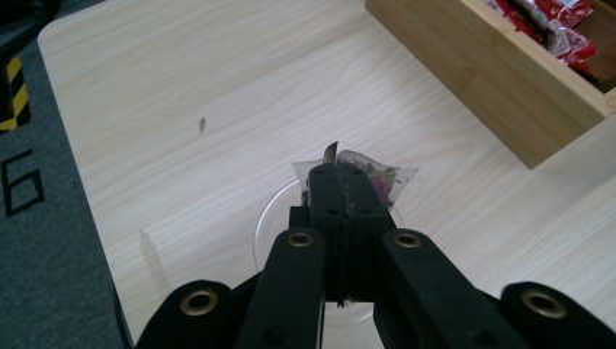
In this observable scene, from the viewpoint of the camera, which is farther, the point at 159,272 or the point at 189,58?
the point at 189,58

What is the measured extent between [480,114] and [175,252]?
10.88 inches

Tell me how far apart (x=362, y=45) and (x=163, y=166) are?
0.22 meters

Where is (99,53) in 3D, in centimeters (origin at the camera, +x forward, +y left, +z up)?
(32.9, 22.0, 12.8)

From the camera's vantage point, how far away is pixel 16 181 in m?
0.95

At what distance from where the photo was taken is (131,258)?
23.9 centimetres

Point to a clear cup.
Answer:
[272,218]

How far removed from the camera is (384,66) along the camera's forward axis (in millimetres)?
306

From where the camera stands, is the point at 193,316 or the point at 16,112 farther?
the point at 16,112

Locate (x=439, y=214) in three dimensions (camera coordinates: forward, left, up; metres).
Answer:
(0.244, -0.102, -0.031)

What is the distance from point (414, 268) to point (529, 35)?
0.805 ft

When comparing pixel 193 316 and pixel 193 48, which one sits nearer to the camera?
pixel 193 316

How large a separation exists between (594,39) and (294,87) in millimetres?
241

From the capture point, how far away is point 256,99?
0.969ft

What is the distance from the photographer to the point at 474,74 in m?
0.26

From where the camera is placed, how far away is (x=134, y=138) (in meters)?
0.28

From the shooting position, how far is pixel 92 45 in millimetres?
334

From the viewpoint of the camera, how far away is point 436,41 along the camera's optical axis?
27.5cm
